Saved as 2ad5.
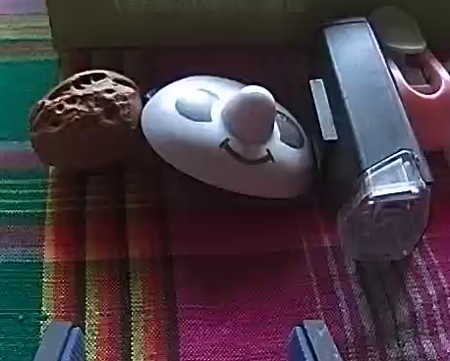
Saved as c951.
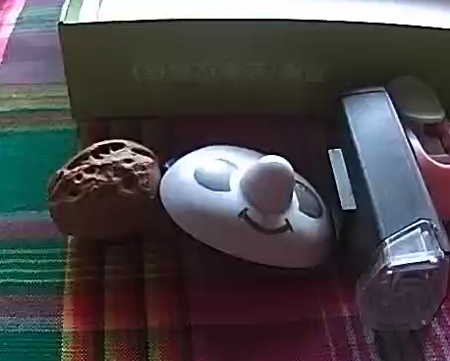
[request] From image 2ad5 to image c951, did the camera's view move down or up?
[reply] Up.
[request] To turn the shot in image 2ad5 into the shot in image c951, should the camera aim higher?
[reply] Yes.
